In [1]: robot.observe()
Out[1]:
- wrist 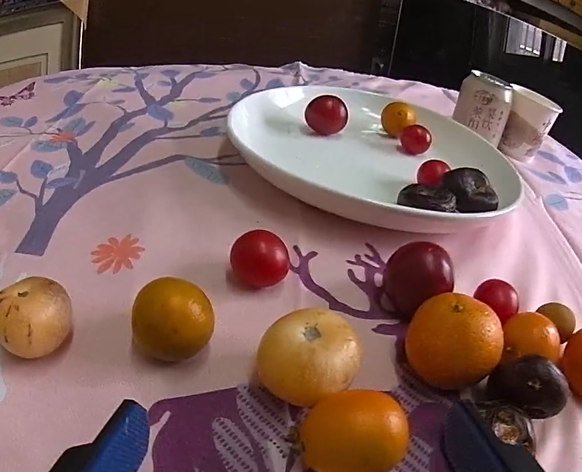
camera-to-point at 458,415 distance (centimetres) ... 9.8
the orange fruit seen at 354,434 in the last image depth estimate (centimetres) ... 12.6
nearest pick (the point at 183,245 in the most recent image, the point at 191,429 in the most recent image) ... point at 191,429 in the most recent image
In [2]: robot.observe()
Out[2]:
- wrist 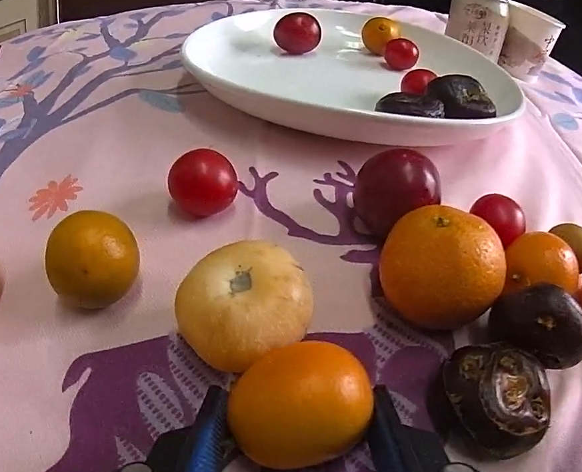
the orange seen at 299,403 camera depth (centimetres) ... 9.4
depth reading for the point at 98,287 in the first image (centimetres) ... 20.1
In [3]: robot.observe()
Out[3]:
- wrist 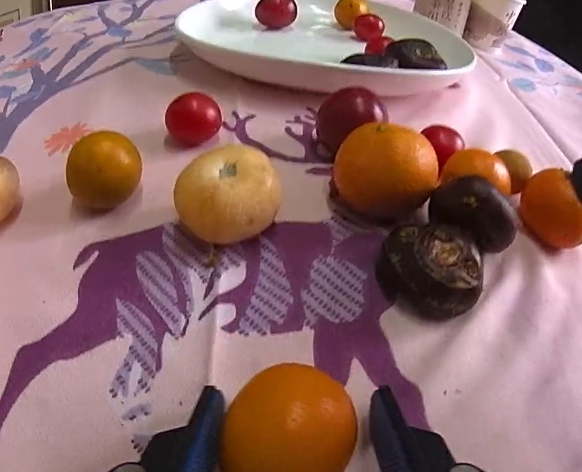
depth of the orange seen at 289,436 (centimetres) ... 9.1
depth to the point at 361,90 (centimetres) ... 20.5
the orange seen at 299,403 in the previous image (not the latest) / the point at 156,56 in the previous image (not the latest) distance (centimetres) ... 34.8
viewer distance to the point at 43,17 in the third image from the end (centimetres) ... 85.8
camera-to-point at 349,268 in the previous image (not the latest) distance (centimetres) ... 16.6
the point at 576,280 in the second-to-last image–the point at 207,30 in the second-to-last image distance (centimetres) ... 31.0
